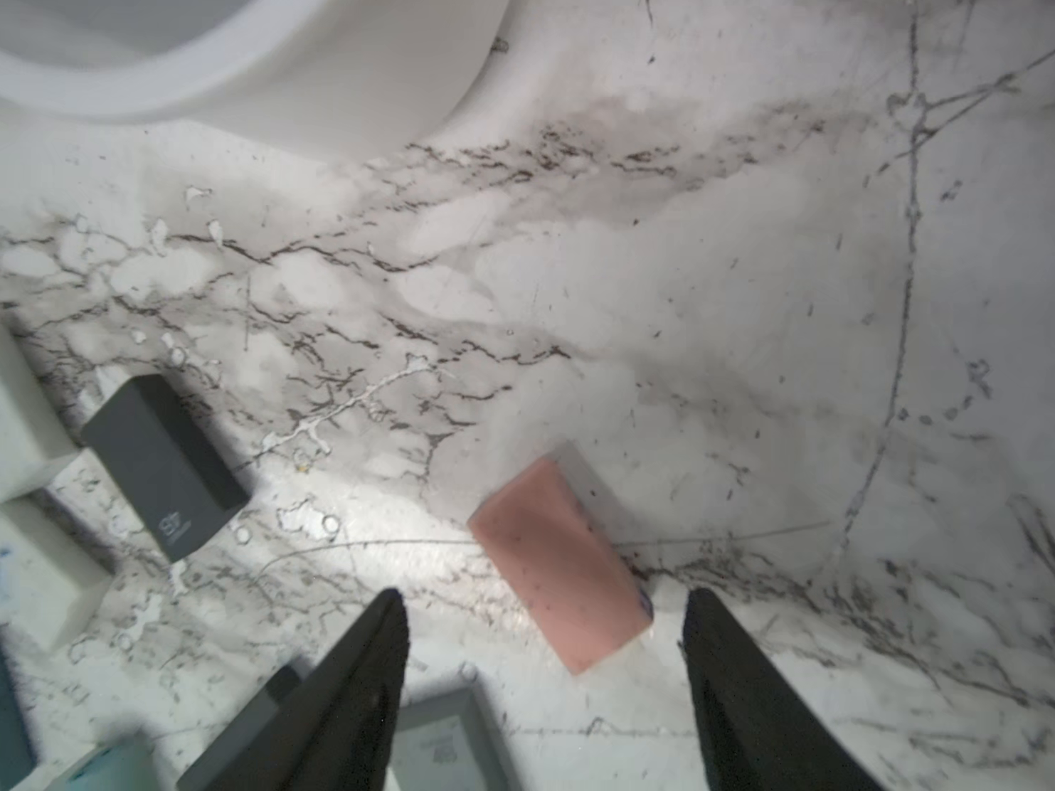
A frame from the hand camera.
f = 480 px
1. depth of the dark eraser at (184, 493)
The dark eraser at (184, 493) appears at a camera distance of 13.1 cm.
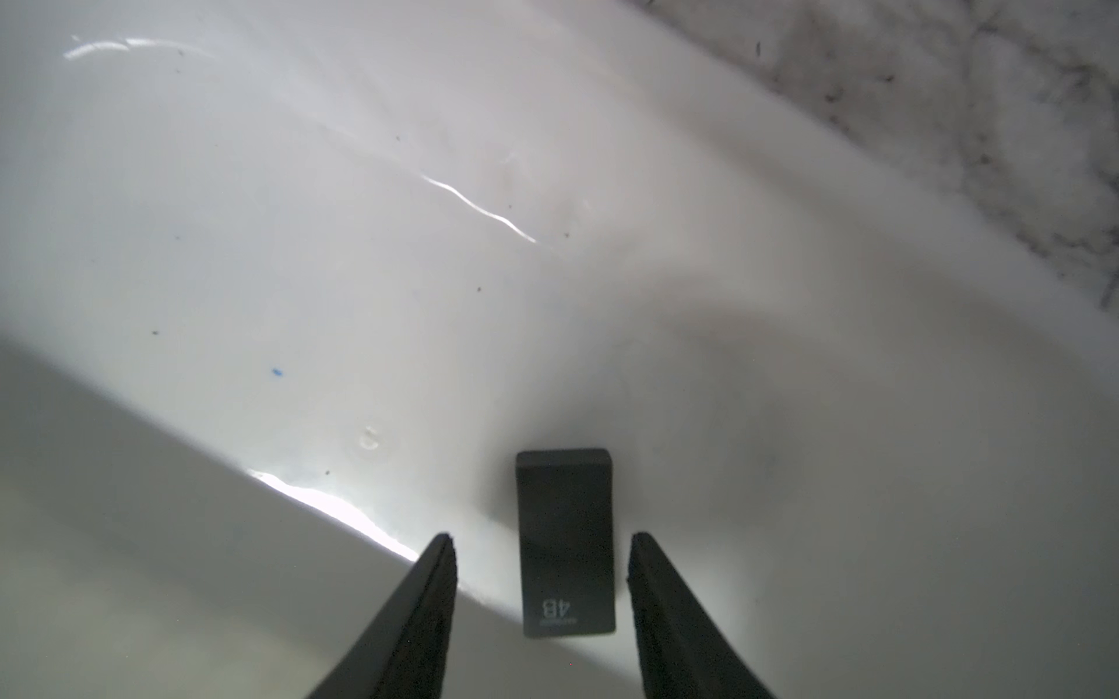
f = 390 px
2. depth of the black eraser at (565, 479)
The black eraser at (565, 479) appears at a camera distance of 9.9 cm.
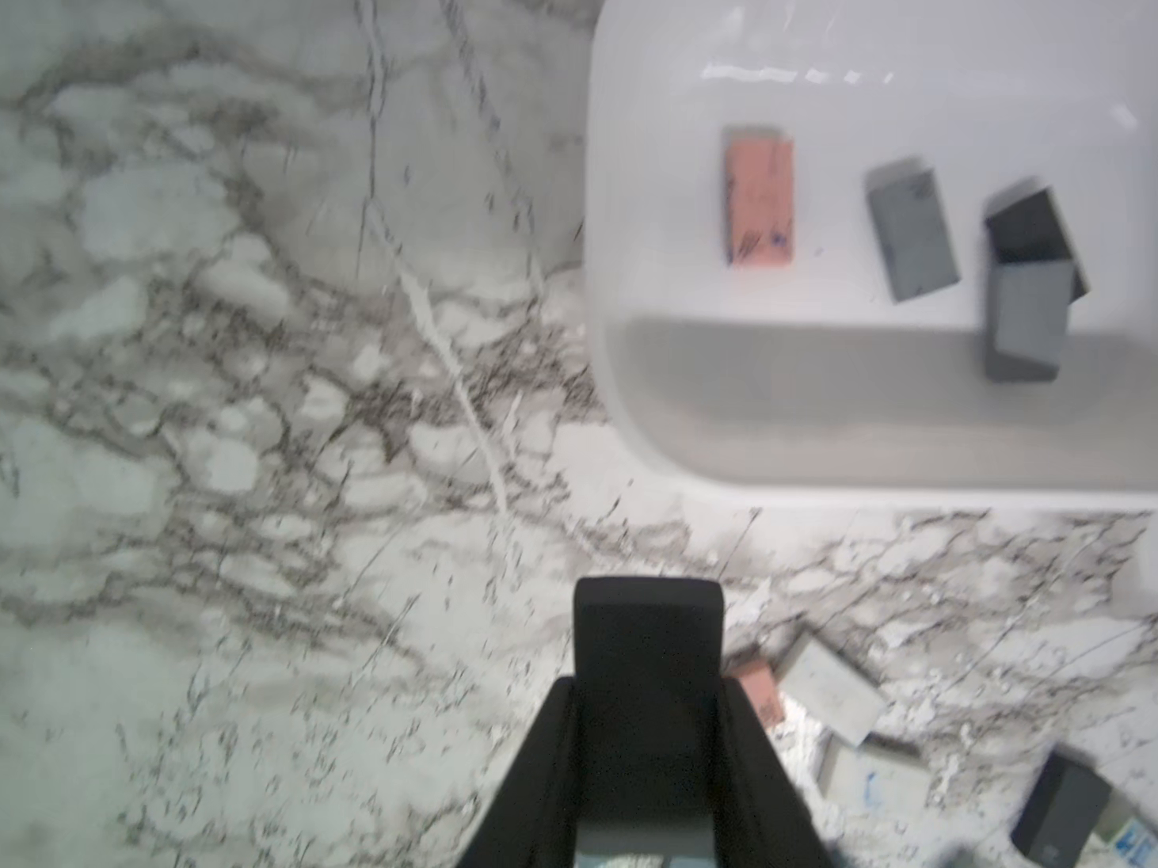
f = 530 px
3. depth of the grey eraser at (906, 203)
The grey eraser at (906, 203) appears at a camera distance of 20.5 cm.
